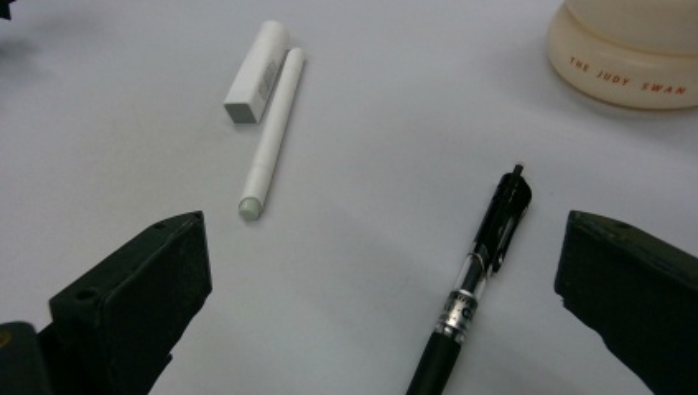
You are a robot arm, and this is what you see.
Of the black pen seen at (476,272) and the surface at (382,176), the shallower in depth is the black pen seen at (476,272).
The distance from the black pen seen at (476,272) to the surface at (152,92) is 27.1 cm.
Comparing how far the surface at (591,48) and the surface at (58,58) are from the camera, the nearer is the surface at (591,48).
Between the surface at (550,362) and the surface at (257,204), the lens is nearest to the surface at (550,362).
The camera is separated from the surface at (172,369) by 15.1 cm.
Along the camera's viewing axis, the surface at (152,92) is 28.1 cm out.
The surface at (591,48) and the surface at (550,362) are 15.6 cm apart.
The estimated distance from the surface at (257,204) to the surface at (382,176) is 6.8 cm.
